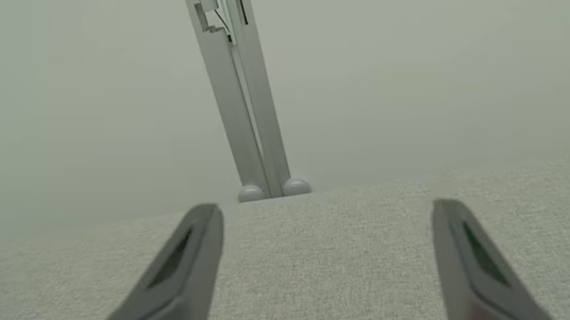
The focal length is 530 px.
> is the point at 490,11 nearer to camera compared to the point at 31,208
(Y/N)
Y
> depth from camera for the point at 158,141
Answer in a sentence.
The z-distance from the camera to the point at 158,141 is 759 mm.
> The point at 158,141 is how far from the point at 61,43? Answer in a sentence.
Measured point to point, the point at 61,43 and the point at 158,141 are 181 mm apart.
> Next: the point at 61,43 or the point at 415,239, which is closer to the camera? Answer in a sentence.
From the camera's viewpoint, the closer of the point at 61,43 and the point at 415,239 is the point at 415,239.
